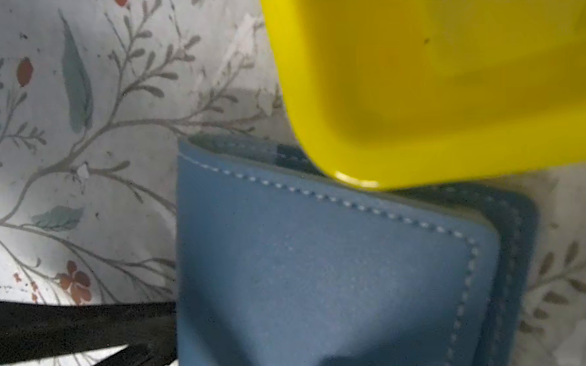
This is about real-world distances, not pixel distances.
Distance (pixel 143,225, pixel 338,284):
74 millimetres
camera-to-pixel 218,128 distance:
116 millimetres
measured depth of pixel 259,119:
109 millimetres
